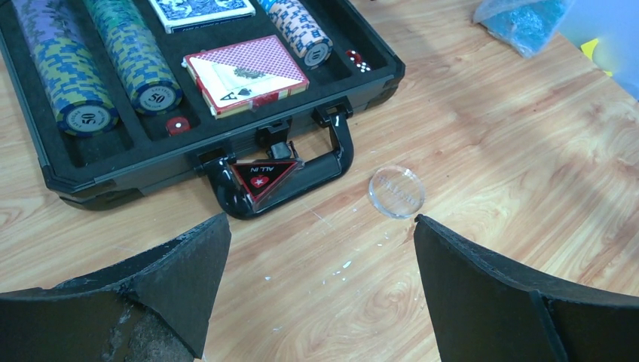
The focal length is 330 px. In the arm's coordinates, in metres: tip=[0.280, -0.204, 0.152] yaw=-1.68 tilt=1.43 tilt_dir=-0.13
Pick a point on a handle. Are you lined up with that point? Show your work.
Handle: at (325, 169)
Going straight down, the gripper lands at: (290, 290)
Gap right in the image ≈ 0.023 m
Gap up in the image ≈ 0.105 m
Image right, in the arm's axes = (cos(yaw), sin(yaw)) = (cos(-1.68), sin(-1.68)) = (-0.109, -0.994)
Image up, in the arm's axes = (-sin(yaw), cos(yaw)) = (0.994, -0.109)
Move = gap right × image right + gap up × image up = 0.023 × (-0.109, -0.994) + 0.105 × (0.994, -0.109) = (0.102, -0.034) m
Goal = tip + move = (0.280, -0.204) + (0.102, -0.034) = (0.382, -0.238) m
Distance to move = √(0.102² + (-0.034)²) = 0.108 m
Lined up (within 0.02 m)? 0.108 ≥ 0.02, so no
